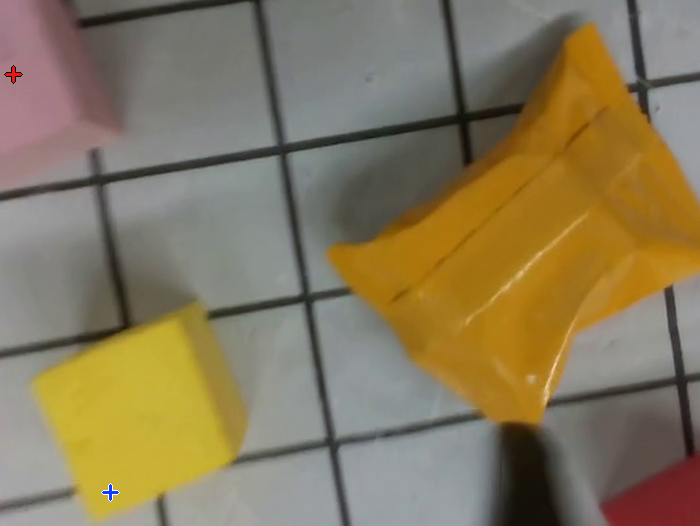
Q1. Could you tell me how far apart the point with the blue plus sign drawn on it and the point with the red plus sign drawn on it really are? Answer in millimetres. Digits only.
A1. 94

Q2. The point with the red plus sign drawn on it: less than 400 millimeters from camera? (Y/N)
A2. Y.

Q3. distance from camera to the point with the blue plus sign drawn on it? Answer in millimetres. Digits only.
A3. 178

